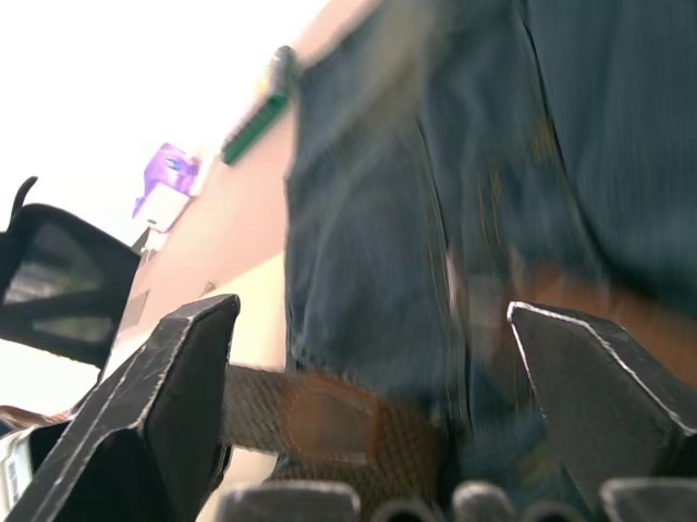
Q: Give me the depth of point column 218, row 286. Measure in millimeters.
A: Approximately 452 mm.
Q: Give me the depth of point column 530, row 72. Measure in millimeters.
A: Approximately 206 mm.
Q: Give me the depth of point column 497, row 183. Measure in millimeters.
A: Approximately 203 mm.
Q: Give me the depth of point column 533, row 175. Measure in millimeters.
A: Approximately 188 mm.
Q: Give me the depth of point column 382, row 270. Measure in millimeters.
A: Approximately 247 mm.
Q: Give me the depth of point column 219, row 399. Measure in millimeters.
A: Approximately 85 mm.
